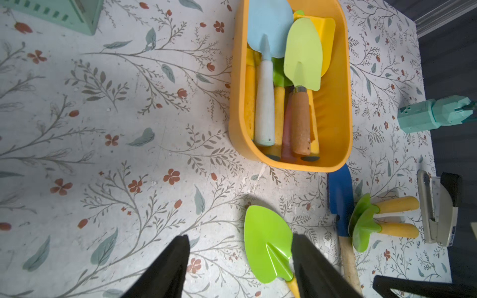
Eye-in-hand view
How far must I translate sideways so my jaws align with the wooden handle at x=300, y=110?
Something like 3.2 inches to the right.
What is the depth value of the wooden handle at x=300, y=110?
The wooden handle at x=300, y=110 sits about 8.5 inches away.
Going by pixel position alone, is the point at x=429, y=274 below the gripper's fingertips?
Yes.
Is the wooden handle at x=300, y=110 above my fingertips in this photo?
Yes.
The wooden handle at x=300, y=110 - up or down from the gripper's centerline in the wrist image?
The gripper should go up.
